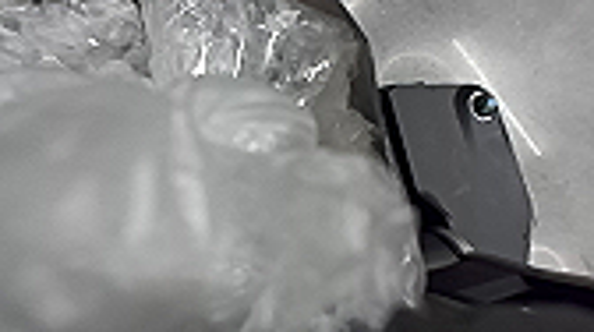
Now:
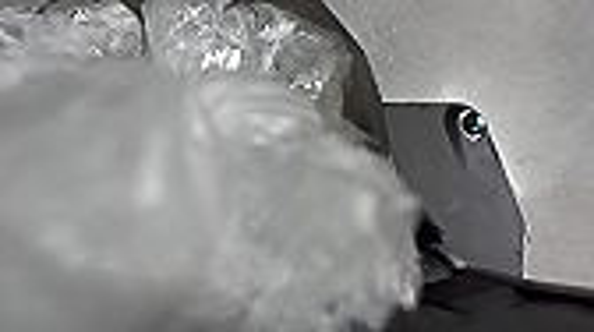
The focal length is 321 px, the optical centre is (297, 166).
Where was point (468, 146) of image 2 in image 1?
[478, 128]
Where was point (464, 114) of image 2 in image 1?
[475, 96]
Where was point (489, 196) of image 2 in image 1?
[498, 179]
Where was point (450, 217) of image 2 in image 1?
[458, 200]
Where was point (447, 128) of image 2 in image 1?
[457, 111]
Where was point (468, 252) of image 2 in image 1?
[475, 236]
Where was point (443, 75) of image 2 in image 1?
[453, 53]
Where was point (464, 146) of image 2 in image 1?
[475, 128]
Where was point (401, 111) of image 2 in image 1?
[409, 92]
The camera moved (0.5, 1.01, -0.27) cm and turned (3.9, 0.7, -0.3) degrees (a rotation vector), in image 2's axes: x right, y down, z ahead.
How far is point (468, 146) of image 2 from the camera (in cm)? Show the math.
Match in image 1: (478, 128)
Lens distortion: small
With the camera's turn undone = (478, 128) rotated by (-3.9, -0.7, 0.3) degrees = (472, 151)
Parallax in y = 151 − 146 = 5 px, too small to triangulate
Depth ≈ 58.5 cm
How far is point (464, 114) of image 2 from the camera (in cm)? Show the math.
Match in image 1: (475, 96)
Lens distortion: small
With the camera's turn undone = (475, 96) rotated by (-3.9, -0.7, 0.3) degrees = (468, 120)
Parallax in y = 120 − 114 = 6 px, too small to triangulate
Depth ≈ 60.0 cm
